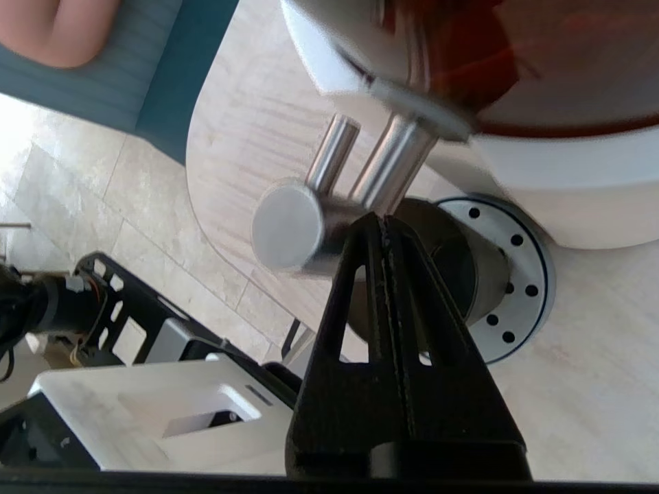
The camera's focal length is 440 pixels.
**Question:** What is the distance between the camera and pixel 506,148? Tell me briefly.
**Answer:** Pixel 506,148 sits 11.7 cm from the camera.

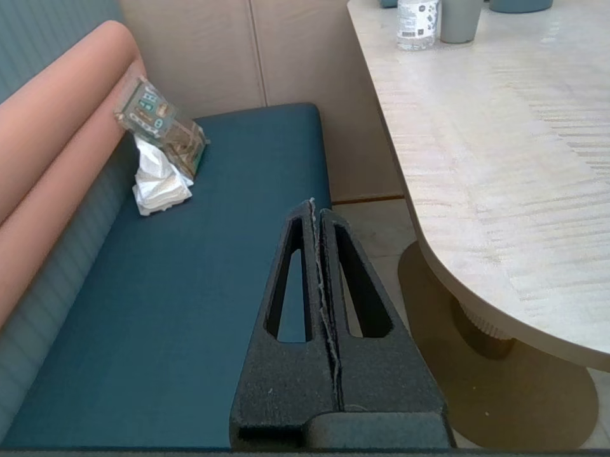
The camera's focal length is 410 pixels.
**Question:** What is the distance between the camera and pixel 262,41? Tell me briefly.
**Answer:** Pixel 262,41 sits 137.1 cm from the camera.

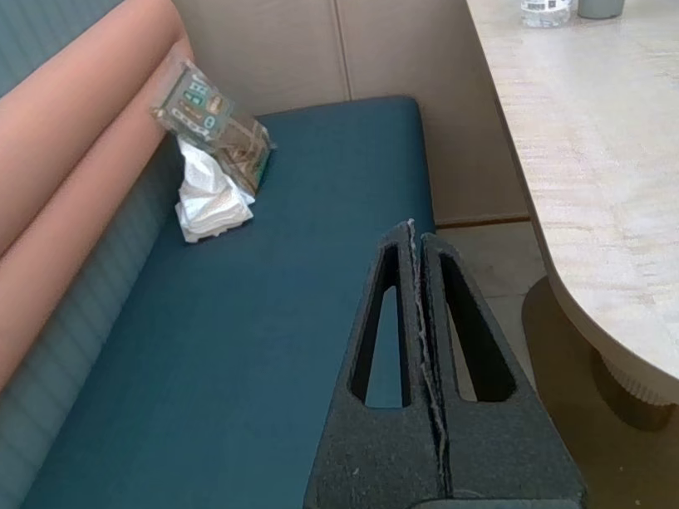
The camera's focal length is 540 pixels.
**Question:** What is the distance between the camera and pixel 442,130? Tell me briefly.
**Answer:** Pixel 442,130 sits 157.6 cm from the camera.

